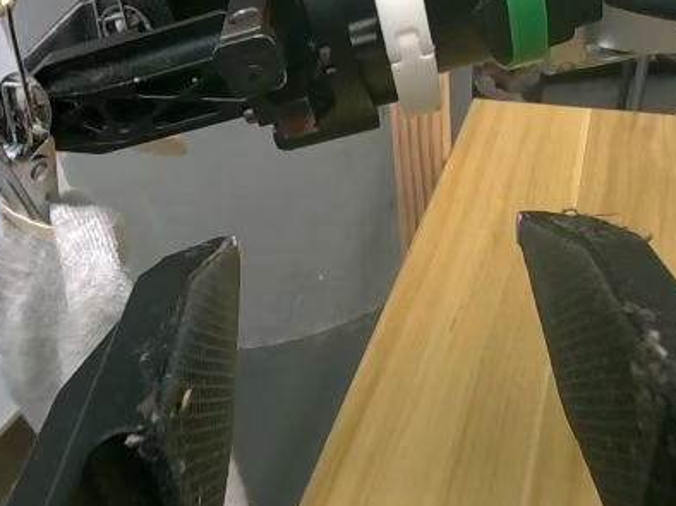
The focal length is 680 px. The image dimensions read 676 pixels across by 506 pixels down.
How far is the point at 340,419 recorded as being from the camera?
0.345 metres

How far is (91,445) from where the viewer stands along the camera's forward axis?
64 millimetres

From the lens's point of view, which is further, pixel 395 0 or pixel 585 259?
pixel 395 0

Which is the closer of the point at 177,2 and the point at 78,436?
the point at 78,436

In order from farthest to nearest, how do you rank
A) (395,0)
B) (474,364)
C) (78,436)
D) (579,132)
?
(579,132)
(474,364)
(395,0)
(78,436)

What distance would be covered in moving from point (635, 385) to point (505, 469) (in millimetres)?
268

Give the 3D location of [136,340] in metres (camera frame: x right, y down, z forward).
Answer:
(-0.022, 0.009, 0.075)

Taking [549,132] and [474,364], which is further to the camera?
[549,132]

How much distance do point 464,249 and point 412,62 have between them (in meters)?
0.289

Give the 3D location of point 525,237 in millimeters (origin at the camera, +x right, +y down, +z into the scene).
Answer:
(32, -3, 114)

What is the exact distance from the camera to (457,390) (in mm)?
351

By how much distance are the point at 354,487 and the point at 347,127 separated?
0.673 feet

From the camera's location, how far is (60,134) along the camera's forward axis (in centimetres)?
16.0

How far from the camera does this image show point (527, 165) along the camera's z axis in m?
0.496

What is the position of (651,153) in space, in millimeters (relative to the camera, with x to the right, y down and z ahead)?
(231, -74, 494)

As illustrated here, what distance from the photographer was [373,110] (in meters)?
0.167

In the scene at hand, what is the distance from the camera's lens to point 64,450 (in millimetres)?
65

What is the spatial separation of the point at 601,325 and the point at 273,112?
103 millimetres

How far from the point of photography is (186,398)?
0.073 meters

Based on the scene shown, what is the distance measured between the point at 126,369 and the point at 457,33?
112mm

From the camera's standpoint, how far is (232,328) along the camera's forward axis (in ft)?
0.326

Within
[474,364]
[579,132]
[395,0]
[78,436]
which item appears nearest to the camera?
[78,436]
